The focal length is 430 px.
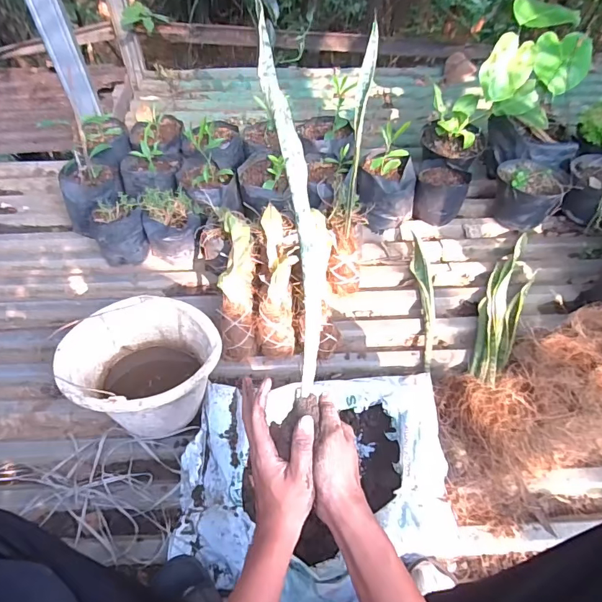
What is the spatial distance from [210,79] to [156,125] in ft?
1.87

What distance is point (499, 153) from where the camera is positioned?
1174mm

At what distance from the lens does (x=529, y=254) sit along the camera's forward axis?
105.6 centimetres

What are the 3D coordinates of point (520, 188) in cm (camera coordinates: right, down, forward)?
(51.8, -26.4, 101.1)

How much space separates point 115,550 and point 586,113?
4.614ft

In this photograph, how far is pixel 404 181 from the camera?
106.6 cm

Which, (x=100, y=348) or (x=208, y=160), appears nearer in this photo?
(x=100, y=348)

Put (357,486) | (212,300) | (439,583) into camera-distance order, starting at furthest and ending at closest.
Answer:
(212,300), (439,583), (357,486)

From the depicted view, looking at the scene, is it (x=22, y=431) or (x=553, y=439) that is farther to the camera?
(x=22, y=431)

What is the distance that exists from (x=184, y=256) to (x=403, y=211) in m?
0.55

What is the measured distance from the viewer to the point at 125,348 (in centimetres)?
80.6

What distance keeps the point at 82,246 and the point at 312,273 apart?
2.885ft

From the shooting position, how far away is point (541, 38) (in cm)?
98.5

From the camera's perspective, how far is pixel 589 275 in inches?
39.09

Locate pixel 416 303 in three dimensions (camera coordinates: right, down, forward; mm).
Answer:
(259, 6, 965)

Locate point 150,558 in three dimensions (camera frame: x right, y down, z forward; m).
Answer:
(-0.228, 0.390, 0.649)

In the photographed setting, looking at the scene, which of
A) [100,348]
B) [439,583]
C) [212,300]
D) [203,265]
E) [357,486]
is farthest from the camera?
[203,265]

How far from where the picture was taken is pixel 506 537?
66.2cm

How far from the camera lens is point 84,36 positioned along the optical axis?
5.291 feet

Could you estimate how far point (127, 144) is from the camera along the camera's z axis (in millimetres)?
1102

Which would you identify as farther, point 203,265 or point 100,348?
point 203,265

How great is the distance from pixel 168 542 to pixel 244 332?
1.216 feet

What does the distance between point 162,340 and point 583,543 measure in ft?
2.24
